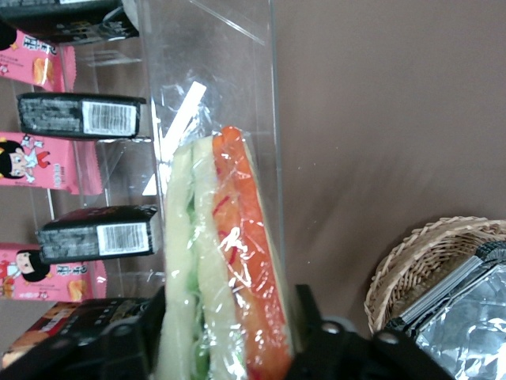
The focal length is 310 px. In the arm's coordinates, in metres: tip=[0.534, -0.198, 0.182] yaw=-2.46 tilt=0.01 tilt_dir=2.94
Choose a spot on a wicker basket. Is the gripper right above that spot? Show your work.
Wicker basket: at (438, 237)
Spot straight below the gripper: (237, 295)
Error right in the image ≈ 0.181 m
Error up in the image ≈ -0.014 m, ignoring height (the point only appears above the landing spot because of the viewpoint)
Image right, in the arm's axes = (cos(yaw), sin(yaw)) = (cos(-2.46), sin(-2.46)) = (-0.777, -0.630)
Image up, in the arm's axes = (-sin(yaw), cos(yaw)) = (0.630, -0.777)
Move = error right × image right + error up × image up = 0.181 × (-0.777, -0.630) + (-0.014) × (0.630, -0.777) = (-0.149, -0.103) m
Goal = tip + move = (0.534, -0.198) + (-0.149, -0.103) = (0.385, -0.301) m
Distance to move = √((-0.149)² + (-0.103)²) = 0.181 m
Lined up (within 0.02 m)? 0.181 ≥ 0.02, so no
